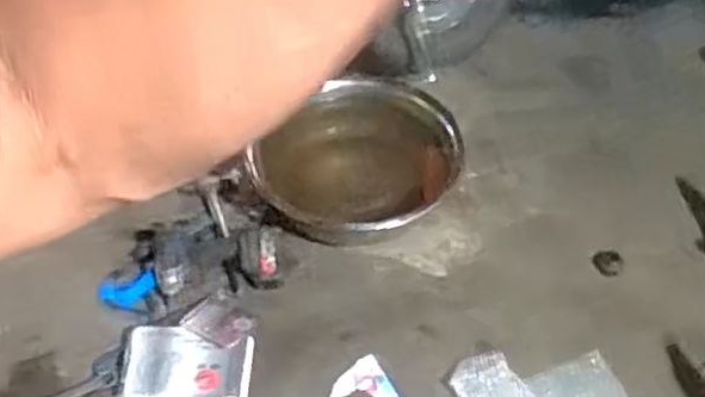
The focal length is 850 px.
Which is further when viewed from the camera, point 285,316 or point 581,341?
point 581,341

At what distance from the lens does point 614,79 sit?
2063 millimetres

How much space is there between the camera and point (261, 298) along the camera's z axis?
1688 mm

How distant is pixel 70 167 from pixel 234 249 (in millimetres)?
1472

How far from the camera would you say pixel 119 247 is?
1.786 metres

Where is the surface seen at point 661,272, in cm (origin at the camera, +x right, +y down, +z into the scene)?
(69.9, 16.7, 188.8)

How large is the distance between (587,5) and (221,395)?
4.157 ft

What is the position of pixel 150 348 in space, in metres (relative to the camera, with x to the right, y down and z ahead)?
(-0.361, 0.270, 1.532)

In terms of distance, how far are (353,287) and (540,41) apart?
0.818m

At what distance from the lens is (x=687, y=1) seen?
2.059 m

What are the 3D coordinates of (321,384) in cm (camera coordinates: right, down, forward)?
(-5.7, 34.7, 157.7)

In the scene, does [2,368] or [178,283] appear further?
[178,283]

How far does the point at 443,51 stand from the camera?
2.038m

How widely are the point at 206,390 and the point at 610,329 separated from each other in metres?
0.896

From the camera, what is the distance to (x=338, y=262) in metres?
1.722

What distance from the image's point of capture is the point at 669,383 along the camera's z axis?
1.757 metres

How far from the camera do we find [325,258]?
172.5 centimetres

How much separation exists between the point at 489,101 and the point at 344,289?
2.149 feet

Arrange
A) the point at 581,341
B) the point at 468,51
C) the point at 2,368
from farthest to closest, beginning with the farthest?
the point at 468,51 > the point at 581,341 > the point at 2,368

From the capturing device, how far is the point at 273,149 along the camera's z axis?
188.1 cm

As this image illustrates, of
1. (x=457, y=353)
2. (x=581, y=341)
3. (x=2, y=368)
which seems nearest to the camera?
(x=2, y=368)

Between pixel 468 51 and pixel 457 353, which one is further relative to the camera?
pixel 468 51

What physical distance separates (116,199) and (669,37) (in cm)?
202.8
